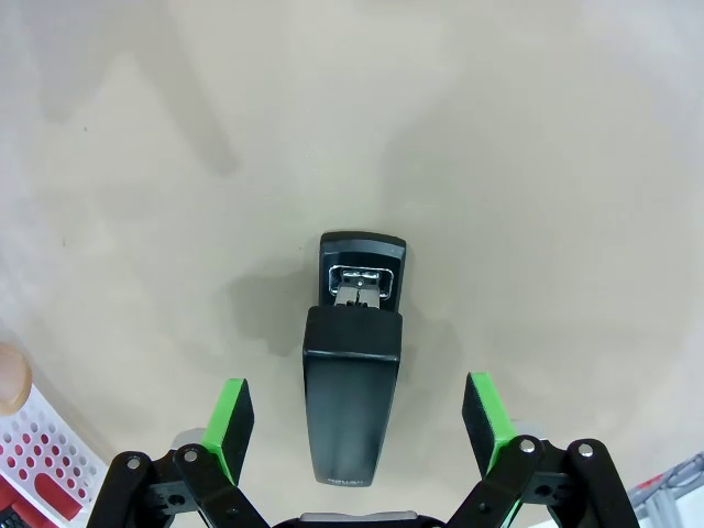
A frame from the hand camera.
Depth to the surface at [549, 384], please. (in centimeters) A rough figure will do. I'd say 18 centimeters.
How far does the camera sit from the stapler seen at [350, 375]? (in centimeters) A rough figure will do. Roughly 11 centimeters from the viewpoint.
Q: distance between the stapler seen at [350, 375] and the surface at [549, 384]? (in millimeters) Roughly 129 millimeters in a straight line.
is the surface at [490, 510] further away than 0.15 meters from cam no
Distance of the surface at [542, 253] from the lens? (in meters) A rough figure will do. Somewhere near 0.15 meters.
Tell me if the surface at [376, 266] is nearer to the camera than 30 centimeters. yes
